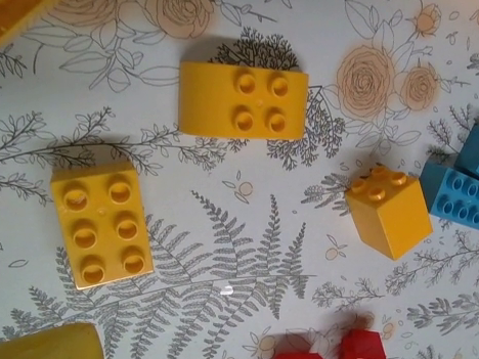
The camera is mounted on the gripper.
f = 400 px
Check whether the width of the small tilted yellow brick at <390, 211> is under 0.02m. Yes or no?
=> No
